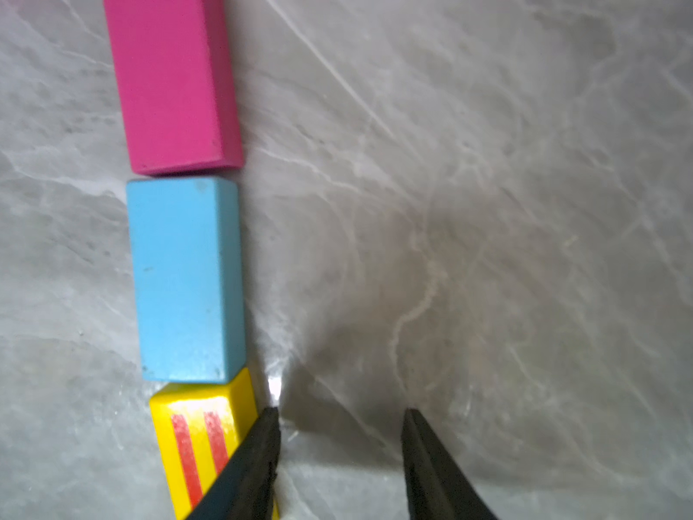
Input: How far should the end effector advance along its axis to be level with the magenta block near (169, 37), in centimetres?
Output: approximately 3.2 centimetres
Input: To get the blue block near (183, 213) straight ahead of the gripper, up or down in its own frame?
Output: up
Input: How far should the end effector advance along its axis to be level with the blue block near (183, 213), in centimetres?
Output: approximately 1.9 centimetres
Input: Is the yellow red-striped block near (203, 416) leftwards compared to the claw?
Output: yes
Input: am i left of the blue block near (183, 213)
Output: no
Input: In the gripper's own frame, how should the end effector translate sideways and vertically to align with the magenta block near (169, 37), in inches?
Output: left 1.9 inches, then up 4.0 inches
